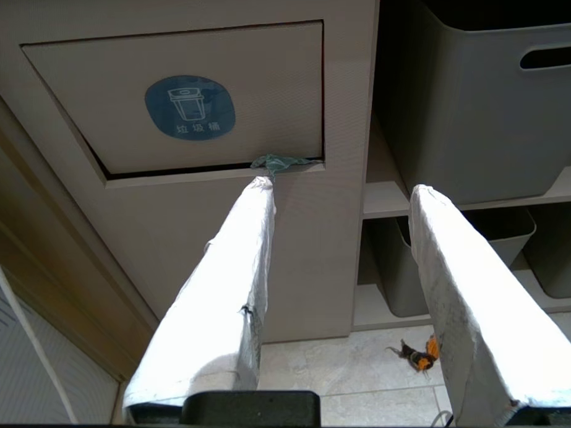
Input: Between the spot at column 2, row 130 and the spot at column 369, row 261, what's closest to the camera?
Output: The spot at column 2, row 130
Input: the spot at column 77, row 261 or the spot at column 377, row 333 nearer to camera
Output: The spot at column 77, row 261
Input: Between the spot at column 96, row 169 and the spot at column 377, row 333, how far is it, in centimetres?
Output: 73.5 cm
Input: Please identify which of the spot at column 151, row 195 and the spot at column 107, row 121 is nearest the camera.
Output: The spot at column 107, row 121
Input: What's the as-the-crow-flies distance from the spot at column 151, row 195 to the spot at column 369, row 261, in centimetres?
Output: 66.1 cm
Input: What's the camera depth reading for the spot at column 96, row 169, in centimetres?
Output: 53.7 cm
Input: Work out how far the spot at column 2, row 130 is from the spot at column 77, row 261. Measure in centimetres.
Output: 22.9 cm
